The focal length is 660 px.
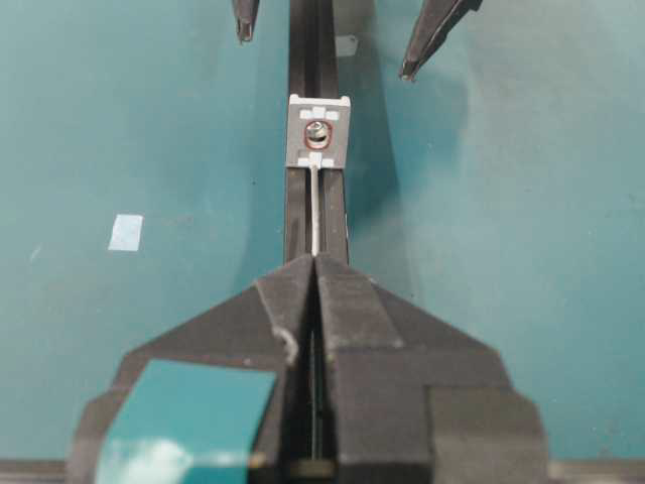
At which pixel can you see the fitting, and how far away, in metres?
[319, 132], 0.210 metres

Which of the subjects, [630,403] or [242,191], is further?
[242,191]

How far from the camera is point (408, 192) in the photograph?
271 mm

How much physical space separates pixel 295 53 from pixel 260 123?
0.130ft

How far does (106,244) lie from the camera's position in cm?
24.3

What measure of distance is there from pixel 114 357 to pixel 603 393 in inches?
6.35

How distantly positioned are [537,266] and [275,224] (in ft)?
0.334

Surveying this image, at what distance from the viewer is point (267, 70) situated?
0.318 metres

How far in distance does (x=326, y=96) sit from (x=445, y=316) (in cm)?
9.3

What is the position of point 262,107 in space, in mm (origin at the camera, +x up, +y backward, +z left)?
(66, -300, 25)

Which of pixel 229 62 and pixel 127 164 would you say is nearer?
pixel 127 164

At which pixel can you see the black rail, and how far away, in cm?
[300,216], 20.7 cm

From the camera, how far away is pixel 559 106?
1.035ft

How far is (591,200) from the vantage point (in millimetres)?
276

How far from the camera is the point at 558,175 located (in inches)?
11.17

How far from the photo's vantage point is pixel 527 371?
0.722 ft

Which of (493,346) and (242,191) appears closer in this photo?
(493,346)

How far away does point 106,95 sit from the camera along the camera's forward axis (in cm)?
29.8

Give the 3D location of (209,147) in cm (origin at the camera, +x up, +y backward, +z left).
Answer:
(4.4, -28.0, 4.7)
